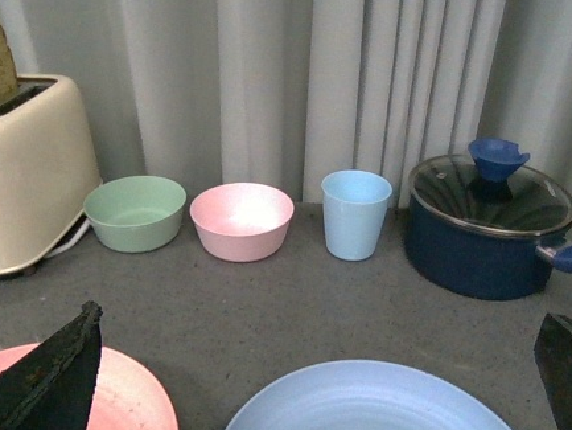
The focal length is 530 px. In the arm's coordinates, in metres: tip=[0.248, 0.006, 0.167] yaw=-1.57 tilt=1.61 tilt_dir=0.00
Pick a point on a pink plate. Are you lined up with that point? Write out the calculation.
Pink plate: pixel (132, 414)
Where the gripper would land if lowered vertically: below the image
Error right in the image ~ -0.118 m
Error up in the image ~ 0.194 m
Image right, in the arm's axes = (cos(yaw), sin(yaw)) = (cos(-1.57), sin(-1.57)) = (0.001, -1.000)
Image up, in the arm's axes = (-sin(yaw), cos(yaw)) = (1.000, 0.001)
Move = error right * image right + error up * image up = -0.118 * (0.001, -1.000) + 0.194 * (1.000, 0.001) = (0.194, 0.118) m
New position = tip + move = (0.248, 0.006) + (0.194, 0.118) = (0.442, 0.124) m
Length of the move = sqrt(0.194**2 + 0.118**2) = 0.227 m
Lined up (within 0.02 m)? 0.227 >= 0.02, so no
